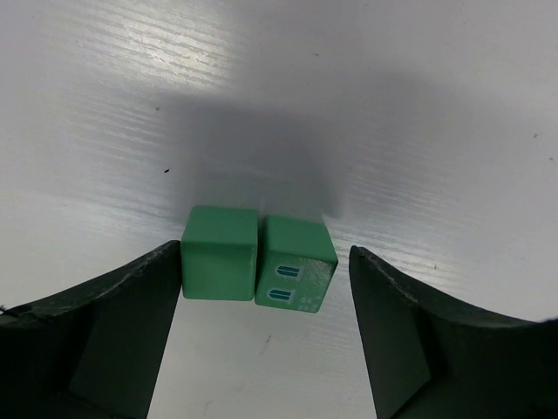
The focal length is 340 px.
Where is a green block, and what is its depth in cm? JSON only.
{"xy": [220, 237], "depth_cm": 13.2}
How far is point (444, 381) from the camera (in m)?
0.064
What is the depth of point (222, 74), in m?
0.131
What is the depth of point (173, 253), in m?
0.136
